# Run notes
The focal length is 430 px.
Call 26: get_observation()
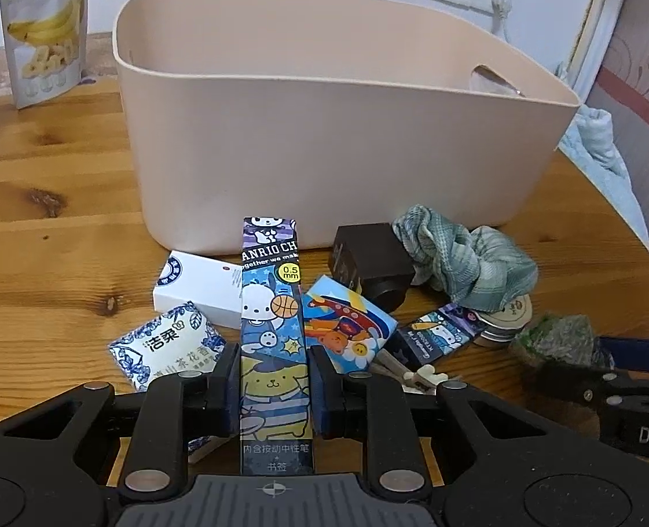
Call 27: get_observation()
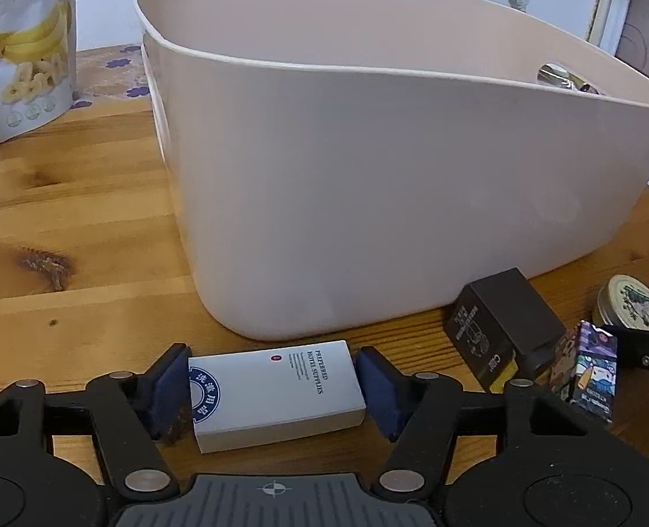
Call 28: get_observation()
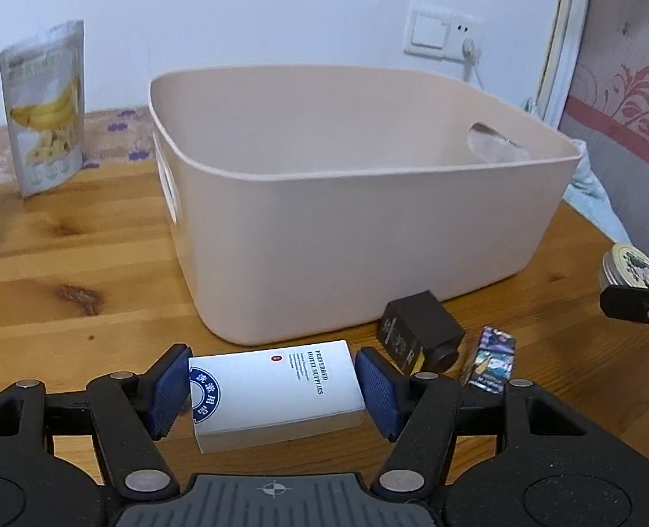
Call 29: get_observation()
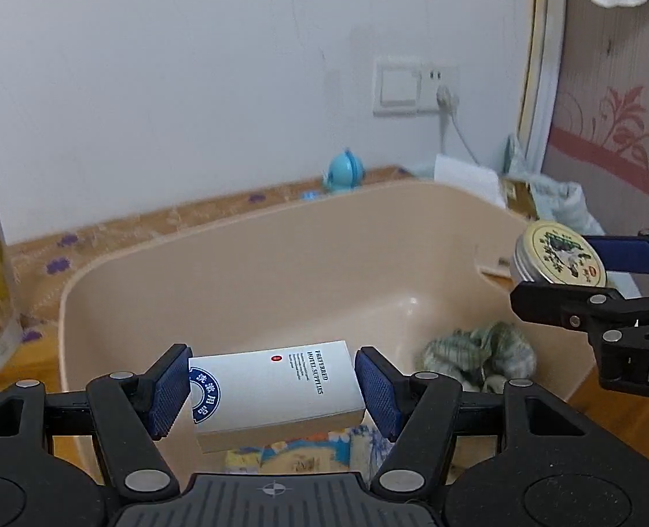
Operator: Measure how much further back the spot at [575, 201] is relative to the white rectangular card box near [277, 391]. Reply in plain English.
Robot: Measured from the camera, the spot at [575, 201] sits behind the white rectangular card box near [277, 391] by 47.2 cm.
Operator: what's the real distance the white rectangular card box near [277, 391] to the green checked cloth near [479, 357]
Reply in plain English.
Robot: A string stretched from the white rectangular card box near [277, 391] to the green checked cloth near [479, 357] would measure 19.0 cm.
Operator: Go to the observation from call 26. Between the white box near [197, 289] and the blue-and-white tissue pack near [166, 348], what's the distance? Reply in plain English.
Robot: The distance separating the white box near [197, 289] and the blue-and-white tissue pack near [166, 348] is roughly 4.3 cm.
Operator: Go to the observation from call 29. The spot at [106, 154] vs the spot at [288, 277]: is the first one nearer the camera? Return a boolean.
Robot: false
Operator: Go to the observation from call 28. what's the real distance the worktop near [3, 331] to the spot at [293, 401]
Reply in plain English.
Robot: The vector from the worktop near [3, 331] to the spot at [293, 401] has a length of 21.6 cm.
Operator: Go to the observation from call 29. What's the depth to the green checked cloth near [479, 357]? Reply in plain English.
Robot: The camera sees the green checked cloth near [479, 357] at a depth of 27.7 cm.
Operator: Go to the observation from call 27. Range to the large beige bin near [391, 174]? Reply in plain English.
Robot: Relative to the camera, the large beige bin near [391, 174] sits at a depth of 11.5 cm.
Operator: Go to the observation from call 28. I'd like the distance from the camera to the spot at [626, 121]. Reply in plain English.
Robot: The image puts the spot at [626, 121] at a depth of 68.4 cm.
